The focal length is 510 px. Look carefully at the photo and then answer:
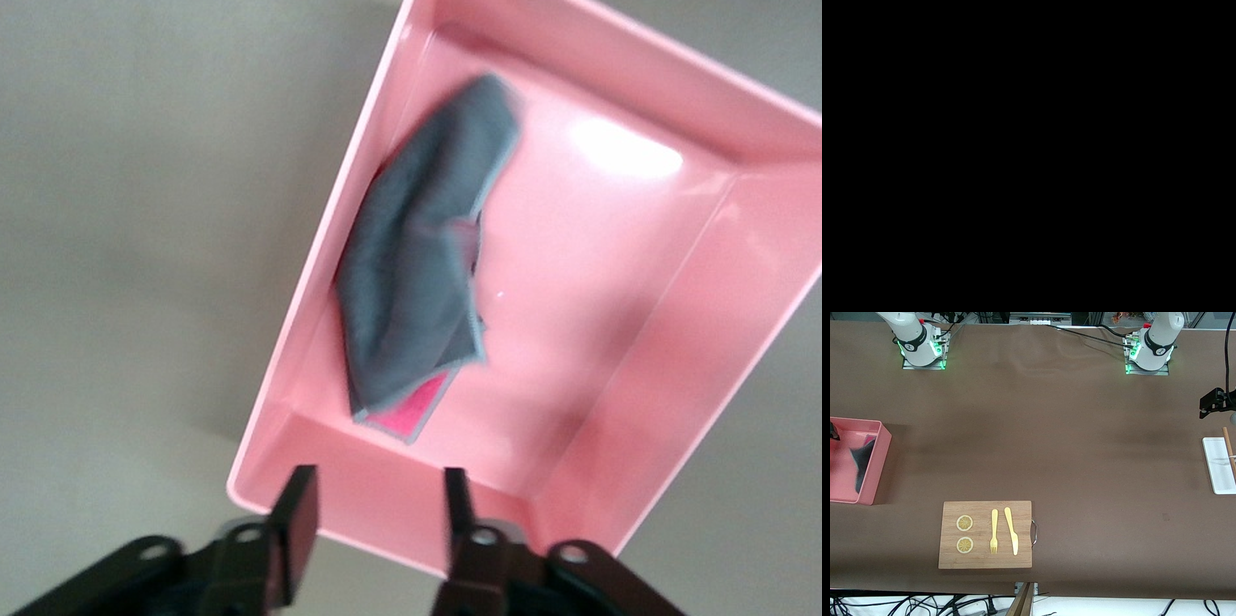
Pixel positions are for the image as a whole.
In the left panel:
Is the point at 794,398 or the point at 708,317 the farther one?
the point at 794,398

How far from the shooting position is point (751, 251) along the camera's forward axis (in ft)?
0.961

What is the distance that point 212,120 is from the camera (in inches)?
13.16

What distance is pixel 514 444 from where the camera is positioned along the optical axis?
0.402m

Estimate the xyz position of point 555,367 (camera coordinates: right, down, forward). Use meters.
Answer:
(0.109, 0.044, 0.380)

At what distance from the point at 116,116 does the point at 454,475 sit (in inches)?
12.97

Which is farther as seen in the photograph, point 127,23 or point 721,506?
point 721,506

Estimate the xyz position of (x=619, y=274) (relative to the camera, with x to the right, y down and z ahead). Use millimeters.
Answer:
(147, -24, 355)

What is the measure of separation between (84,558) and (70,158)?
355mm

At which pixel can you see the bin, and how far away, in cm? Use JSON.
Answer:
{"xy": [674, 388], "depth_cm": 30.9}

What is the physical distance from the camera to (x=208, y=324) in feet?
1.247

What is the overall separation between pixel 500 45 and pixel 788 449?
1.245ft

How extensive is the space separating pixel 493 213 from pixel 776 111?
16.2 cm

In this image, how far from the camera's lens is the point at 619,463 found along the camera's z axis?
333 mm

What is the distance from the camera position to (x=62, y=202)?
1.165 feet

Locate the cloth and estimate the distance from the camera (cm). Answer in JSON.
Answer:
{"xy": [413, 286], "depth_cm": 33.9}

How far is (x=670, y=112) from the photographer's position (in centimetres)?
29.2

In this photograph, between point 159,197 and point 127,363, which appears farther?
point 127,363

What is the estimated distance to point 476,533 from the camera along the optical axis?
0.384ft
